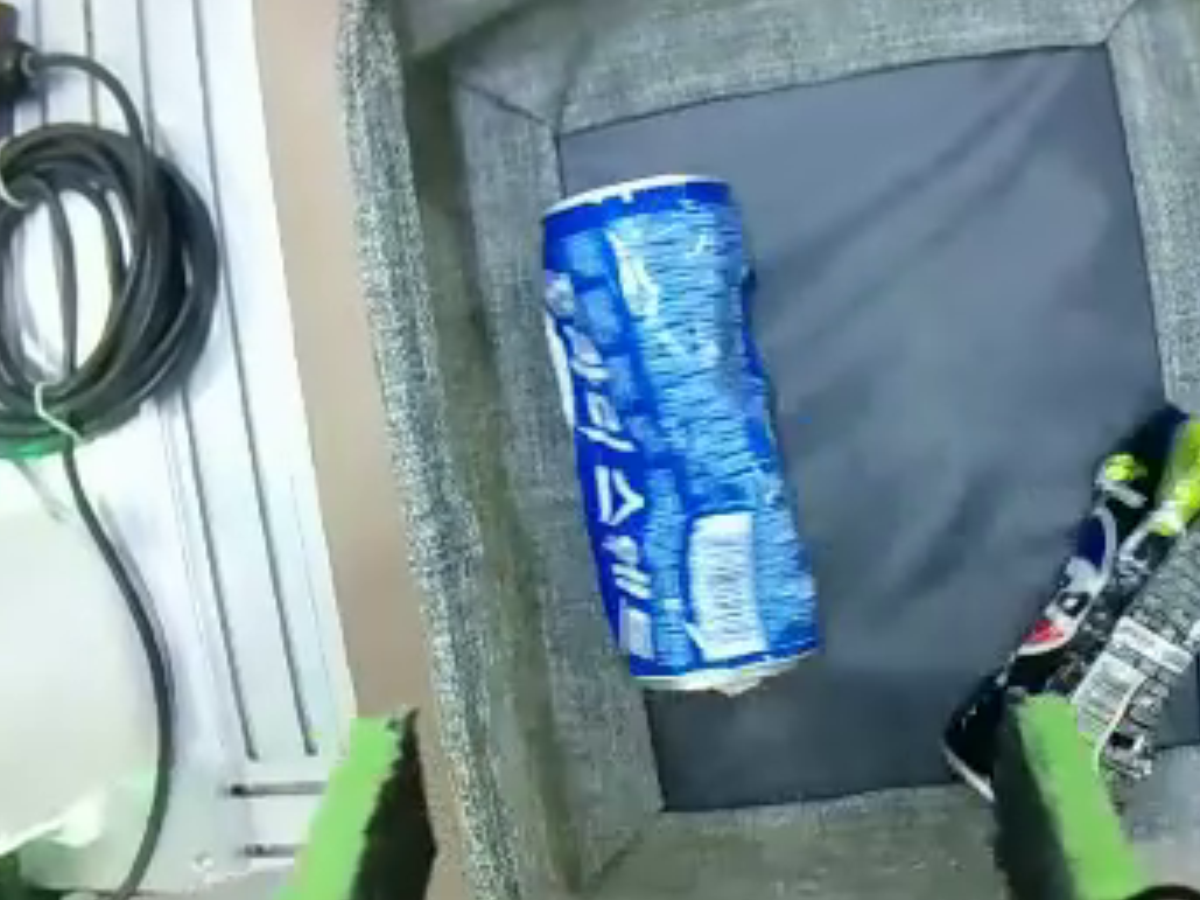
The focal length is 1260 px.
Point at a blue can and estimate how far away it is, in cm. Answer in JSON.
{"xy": [673, 432], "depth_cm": 31.2}
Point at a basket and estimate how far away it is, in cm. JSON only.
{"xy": [397, 330], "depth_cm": 28.8}
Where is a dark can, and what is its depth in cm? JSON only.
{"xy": [1163, 593], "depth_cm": 29.2}
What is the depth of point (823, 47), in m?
0.340
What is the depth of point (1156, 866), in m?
0.320
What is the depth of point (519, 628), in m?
0.339
